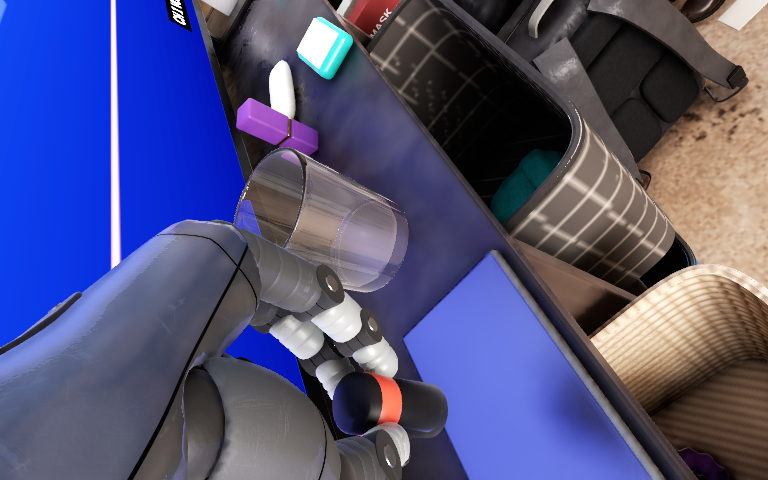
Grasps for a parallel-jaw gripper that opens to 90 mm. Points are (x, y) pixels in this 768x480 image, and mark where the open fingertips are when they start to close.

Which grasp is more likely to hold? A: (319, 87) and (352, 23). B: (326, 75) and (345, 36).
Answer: A

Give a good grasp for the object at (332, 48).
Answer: [[311, 81], [345, 19]]

